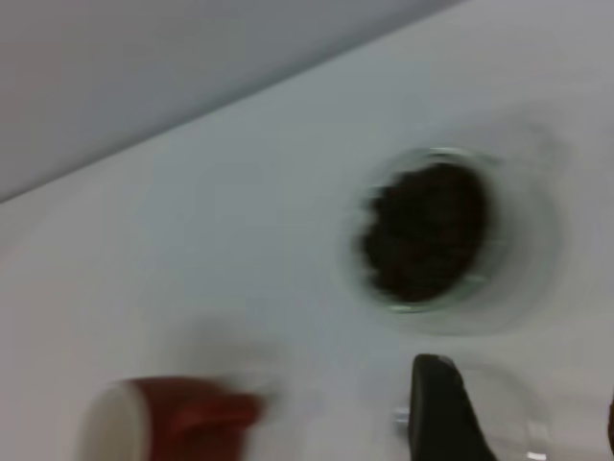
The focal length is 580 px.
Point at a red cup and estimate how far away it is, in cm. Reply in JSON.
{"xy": [148, 418], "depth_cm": 37.0}
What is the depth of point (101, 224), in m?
0.64
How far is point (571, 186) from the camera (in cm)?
33.1
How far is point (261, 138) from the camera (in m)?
0.51
